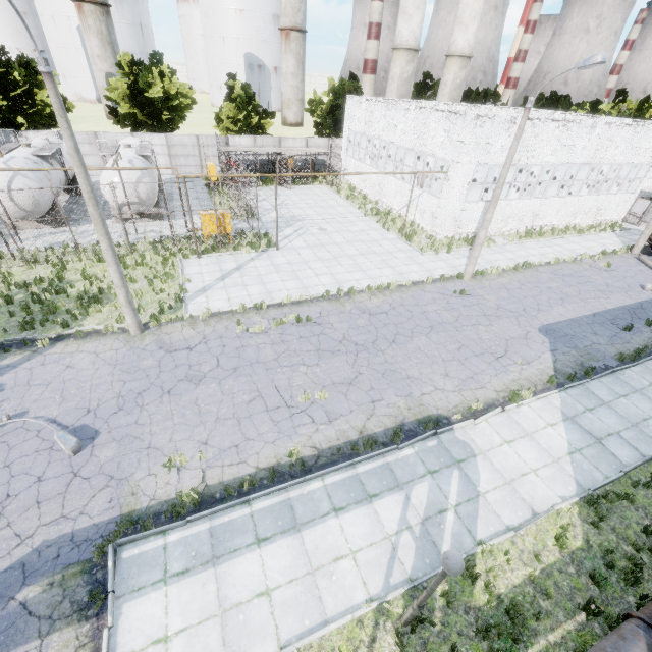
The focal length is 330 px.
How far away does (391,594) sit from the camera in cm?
700

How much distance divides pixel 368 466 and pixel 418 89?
150 ft

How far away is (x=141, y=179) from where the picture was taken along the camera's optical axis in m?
20.4

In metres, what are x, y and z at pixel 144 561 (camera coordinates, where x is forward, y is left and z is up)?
(7.29, 4.06, -5.27)

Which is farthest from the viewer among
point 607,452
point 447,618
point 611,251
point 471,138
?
point 611,251

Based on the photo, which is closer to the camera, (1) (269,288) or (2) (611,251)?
(1) (269,288)

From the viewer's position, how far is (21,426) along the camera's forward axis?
975 cm

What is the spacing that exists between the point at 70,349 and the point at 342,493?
11.4m

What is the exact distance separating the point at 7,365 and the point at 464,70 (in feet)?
154

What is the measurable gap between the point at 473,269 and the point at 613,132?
18170 mm

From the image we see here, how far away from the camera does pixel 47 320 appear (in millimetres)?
13641

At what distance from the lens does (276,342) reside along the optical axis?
1362cm

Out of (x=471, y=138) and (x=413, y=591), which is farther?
(x=471, y=138)

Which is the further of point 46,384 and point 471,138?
point 471,138

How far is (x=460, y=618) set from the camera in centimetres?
687

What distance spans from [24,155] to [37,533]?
2292cm

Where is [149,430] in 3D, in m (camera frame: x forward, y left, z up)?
(9.93, 5.38, -3.18)

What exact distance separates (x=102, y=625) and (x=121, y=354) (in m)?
8.46

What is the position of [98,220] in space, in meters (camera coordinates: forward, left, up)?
(10.63, 7.43, 3.44)

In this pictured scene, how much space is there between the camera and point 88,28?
185 ft

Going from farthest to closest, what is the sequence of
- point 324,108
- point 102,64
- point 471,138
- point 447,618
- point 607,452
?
point 102,64, point 324,108, point 471,138, point 607,452, point 447,618

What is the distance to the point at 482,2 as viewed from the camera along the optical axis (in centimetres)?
3316

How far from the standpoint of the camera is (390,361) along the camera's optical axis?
13.2 metres
